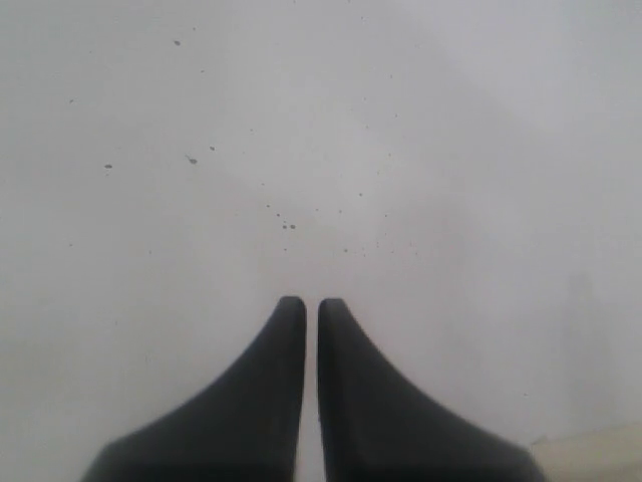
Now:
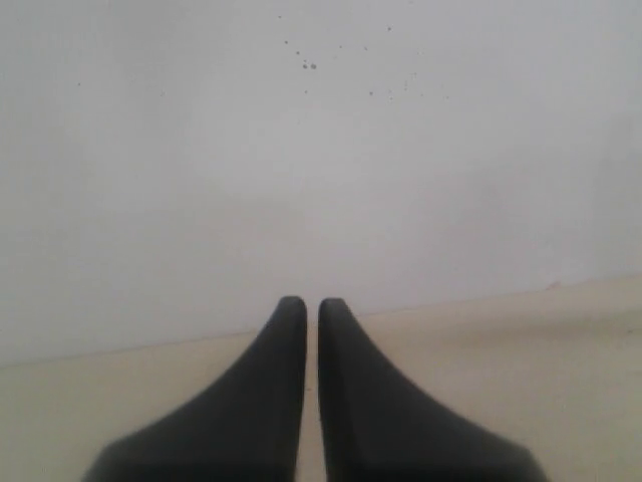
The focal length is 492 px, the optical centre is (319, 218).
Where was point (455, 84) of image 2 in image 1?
[423, 241]
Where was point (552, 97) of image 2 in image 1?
[512, 251]
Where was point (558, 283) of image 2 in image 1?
[547, 434]
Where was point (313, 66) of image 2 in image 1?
[293, 229]
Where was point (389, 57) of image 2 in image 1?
[361, 219]
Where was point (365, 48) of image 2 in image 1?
[339, 212]
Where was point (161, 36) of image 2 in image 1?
[154, 208]
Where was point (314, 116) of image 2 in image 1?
[295, 274]
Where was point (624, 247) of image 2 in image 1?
[605, 393]
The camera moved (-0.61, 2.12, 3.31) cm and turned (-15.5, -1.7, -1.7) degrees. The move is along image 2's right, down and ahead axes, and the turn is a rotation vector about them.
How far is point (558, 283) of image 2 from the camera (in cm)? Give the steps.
Match in image 1: (547, 434)
Lens distortion: small
Corrected for the turn = (547, 434) rotated by (15.5, 1.7, 1.7) degrees = (542, 297)
Disparity in x = 542 − 558 = -16 px
Pixels from centre = 542 − 319 = 223 px
Depth = (focal length × move right − pixels from centre × move ahead) / disparity = (492 × (-0.61) − 223 × 3.31) / (-16) = (-300.12 − 738.13) / (-16) = -1038.25 / (-16) = 64.9 cm
